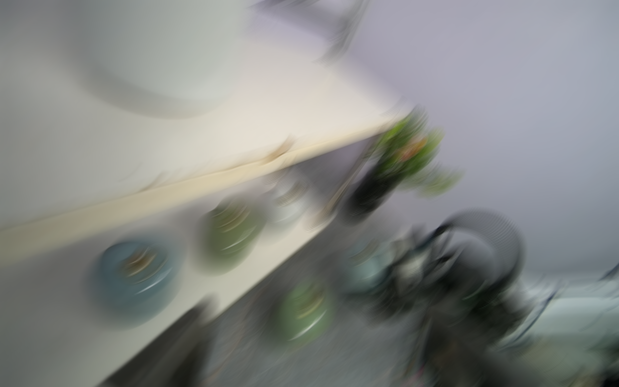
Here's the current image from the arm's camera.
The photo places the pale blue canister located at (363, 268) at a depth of 0.389 m.
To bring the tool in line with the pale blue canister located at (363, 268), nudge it right.
